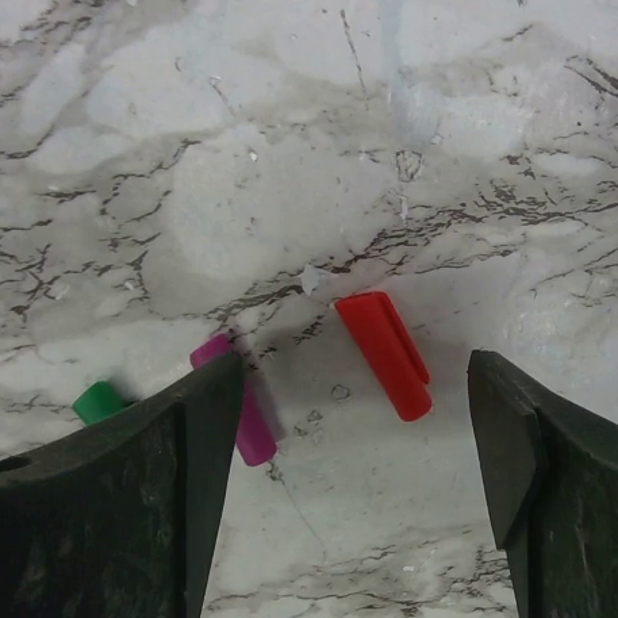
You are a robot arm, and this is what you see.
After a 90-degree counterclockwise rotation of the image, is the green cap seen at x=99, y=402 positioned above or below the red cap seen at x=372, y=321? below
Suppose the picture is reflected across a vertical line. Would the red cap seen at x=372, y=321 then sit to the right or left of the green cap seen at x=99, y=402? left
